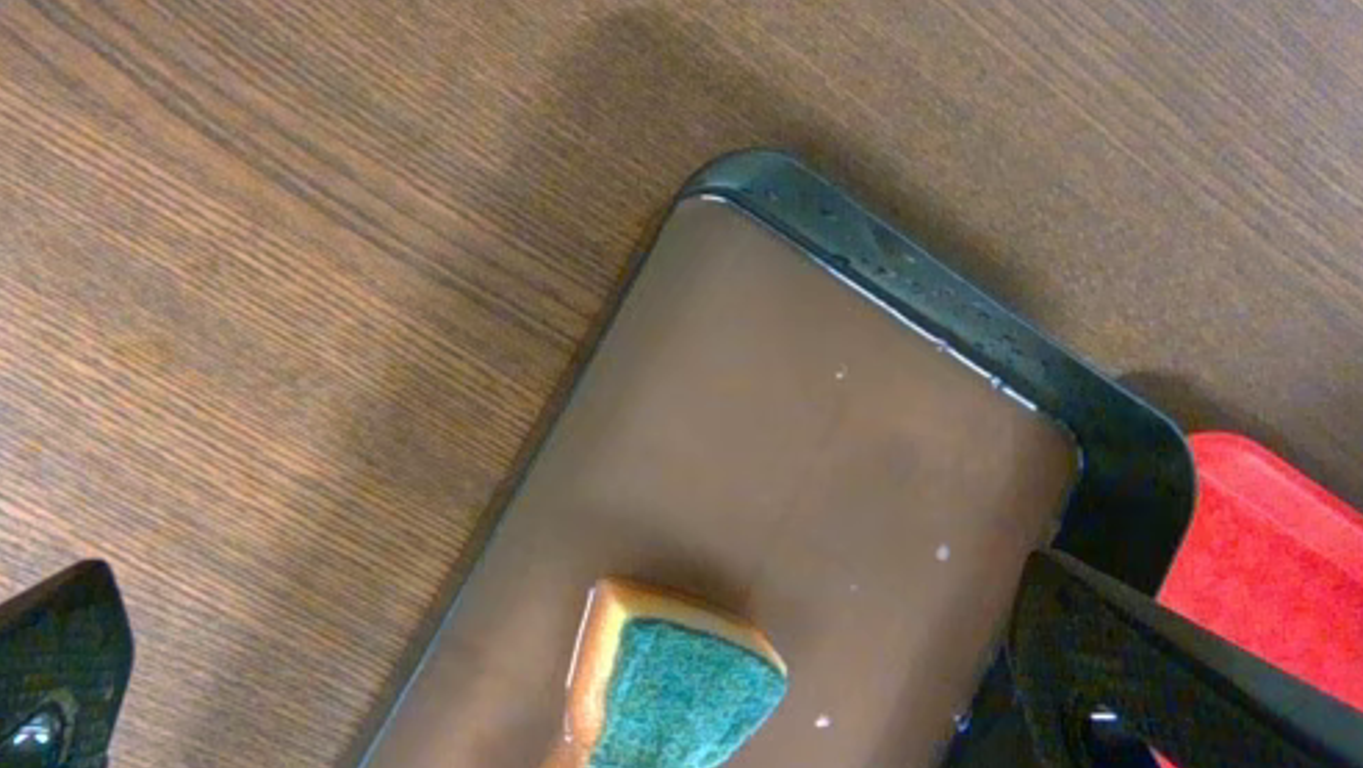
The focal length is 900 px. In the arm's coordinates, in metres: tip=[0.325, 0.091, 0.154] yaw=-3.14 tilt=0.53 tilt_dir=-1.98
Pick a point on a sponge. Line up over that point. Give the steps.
Sponge: at (671, 688)
Going straight down, the gripper lands at: (440, 423)
Offset right in the picture ≈ 0.060 m
Offset up in the picture ≈ -0.069 m
Picture right, in the arm's axes = (cos(yaw), sin(yaw)) = (cos(-3.14), sin(-3.14)) = (-1.000, -0.002)
Picture up, in the arm's axes = (-sin(yaw), cos(yaw)) = (0.002, -1.000)
Move = offset right × picture right + offset up × picture up = 0.060 × (-1.000, -0.002) + (-0.069) × (0.002, -1.000) = (-0.060, 0.069) m
New position = tip + move = (0.325, 0.091) + (-0.060, 0.069) = (0.265, 0.160) m
Length of the move = √((-0.060)² + 0.069²) = 0.091 m
Already lined up (within 0.02 m)? 0.091 ≥ 0.02, so no
